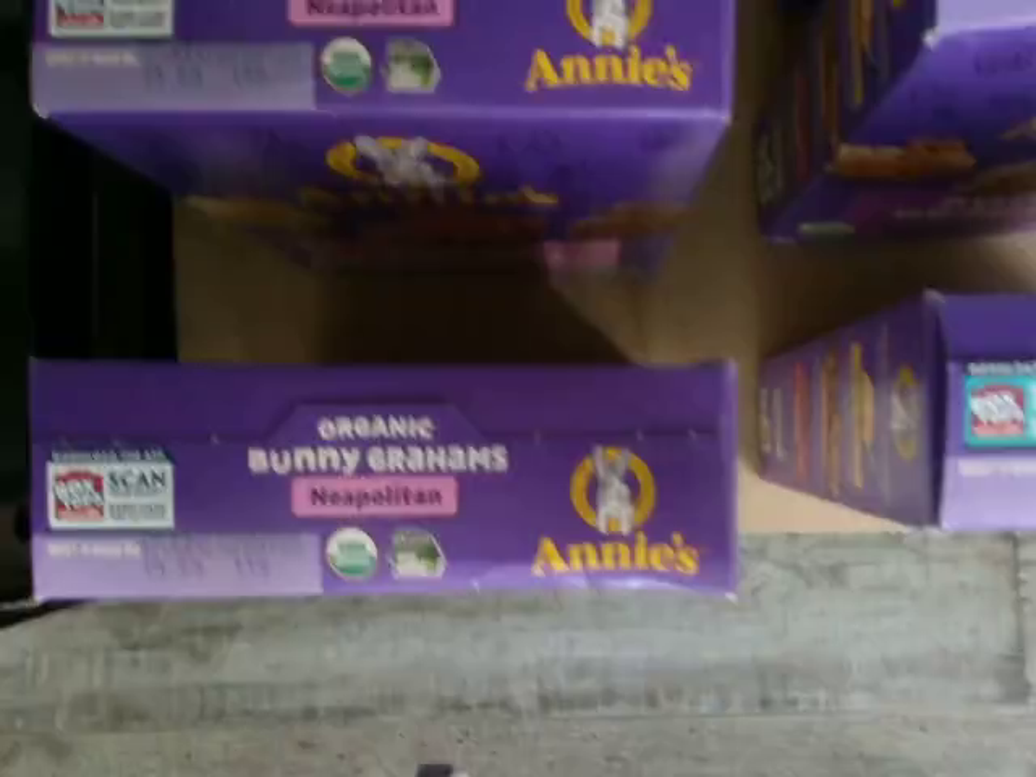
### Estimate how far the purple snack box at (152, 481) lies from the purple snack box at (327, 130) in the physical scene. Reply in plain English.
roughly 7.9 cm

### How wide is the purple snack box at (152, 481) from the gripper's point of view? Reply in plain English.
That'd be about 4.3 cm.

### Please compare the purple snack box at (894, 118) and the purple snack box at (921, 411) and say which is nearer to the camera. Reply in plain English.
The purple snack box at (921, 411) is closest.

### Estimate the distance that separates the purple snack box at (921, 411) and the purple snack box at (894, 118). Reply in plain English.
Around 8.6 cm, point to point.

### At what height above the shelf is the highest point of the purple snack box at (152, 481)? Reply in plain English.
Its top is 27.7 cm up.

